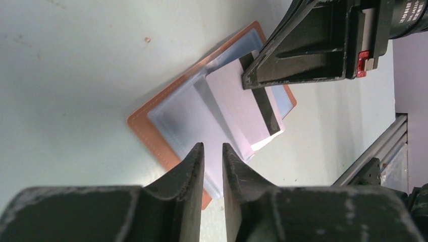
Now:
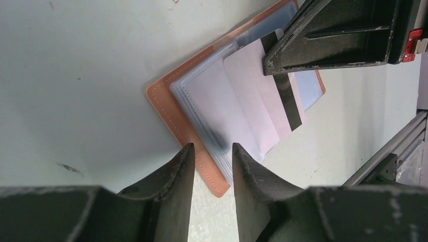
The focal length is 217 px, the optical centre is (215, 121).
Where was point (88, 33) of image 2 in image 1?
[71, 75]
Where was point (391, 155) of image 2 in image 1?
[373, 159]
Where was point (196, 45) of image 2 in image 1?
[169, 76]
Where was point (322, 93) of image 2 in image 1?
[293, 105]
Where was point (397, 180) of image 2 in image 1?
[382, 183]
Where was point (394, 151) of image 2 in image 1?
[376, 155]
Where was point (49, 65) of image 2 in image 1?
[38, 105]
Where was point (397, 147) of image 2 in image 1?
[380, 152]
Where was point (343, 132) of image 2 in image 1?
[321, 141]
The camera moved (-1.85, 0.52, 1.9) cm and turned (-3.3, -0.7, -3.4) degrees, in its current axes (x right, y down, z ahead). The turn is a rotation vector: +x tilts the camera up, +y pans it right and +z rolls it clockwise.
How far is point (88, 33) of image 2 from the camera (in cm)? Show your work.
In image 1: (71, 75)
Lens distortion: small
With the camera's turn undone = (71, 75) rotated by (3.3, 0.7, 3.4) degrees = (76, 54)
Parallax in y = 54 - 33 = 21 px
Pixels from centre = 54 - 121 = -67 px
Depth = (focal length · move down - pixels from centre · move ahead) / parallax = (217 · 0.52 - (-67) · 1.9) / 21 = (112.84 - (-127.3)) / 21 = 240.14 / 21 = 11.4 cm
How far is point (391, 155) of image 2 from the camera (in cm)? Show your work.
In image 1: (373, 159)
Lens distortion: small
With the camera's turn undone = (373, 159) rotated by (3.3, 0.7, 3.4) degrees = (373, 156)
Parallax in x = 373 - 391 = -18 px
Pixels from centre = 373 - 215 = 158 px
Depth = (focal length · move right - pixels from centre · move ahead) / parallax = (217 · (-1.85) - 158 · 1.9) / (-18) = (-401.45 - 300.2) / (-18) = -701.65 / (-18) = 39.0 cm
